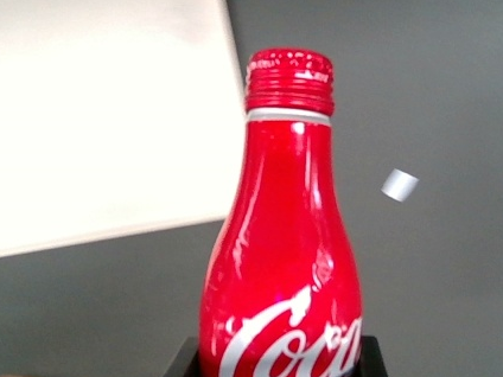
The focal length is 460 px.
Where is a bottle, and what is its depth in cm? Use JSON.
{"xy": [280, 307], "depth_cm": 11.6}
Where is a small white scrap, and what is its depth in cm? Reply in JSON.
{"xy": [399, 184], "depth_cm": 47.7}
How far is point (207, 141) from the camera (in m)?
0.460
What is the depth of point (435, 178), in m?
0.476
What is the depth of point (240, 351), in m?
0.118
